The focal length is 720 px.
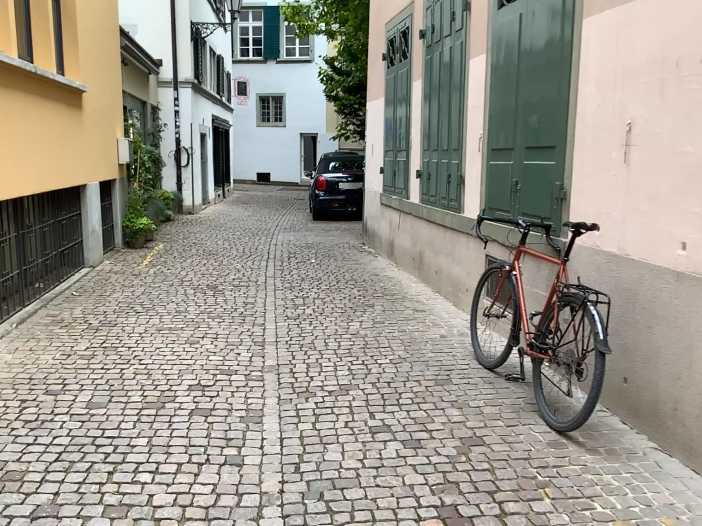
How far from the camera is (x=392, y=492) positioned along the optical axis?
3.09 metres

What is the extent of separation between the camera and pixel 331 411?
4059 mm

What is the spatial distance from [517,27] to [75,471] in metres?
4.01

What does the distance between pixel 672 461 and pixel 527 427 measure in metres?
0.71

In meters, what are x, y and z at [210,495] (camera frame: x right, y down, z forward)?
(-0.60, 1.00, 3.03)

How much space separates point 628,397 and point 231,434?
2.09 meters

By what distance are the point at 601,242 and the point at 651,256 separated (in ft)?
1.68

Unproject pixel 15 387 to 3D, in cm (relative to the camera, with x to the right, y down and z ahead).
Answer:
(-203, 75, 424)

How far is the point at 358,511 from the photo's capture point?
2919mm

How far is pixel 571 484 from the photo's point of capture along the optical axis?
10.3 ft

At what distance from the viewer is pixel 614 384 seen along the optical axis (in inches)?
154

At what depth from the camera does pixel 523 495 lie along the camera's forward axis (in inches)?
120

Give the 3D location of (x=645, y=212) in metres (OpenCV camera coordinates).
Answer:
(1.46, -0.25, 3.62)

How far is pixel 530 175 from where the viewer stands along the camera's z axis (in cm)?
496

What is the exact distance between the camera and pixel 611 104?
395 cm

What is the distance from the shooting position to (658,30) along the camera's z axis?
3.53m

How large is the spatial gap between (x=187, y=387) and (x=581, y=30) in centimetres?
317
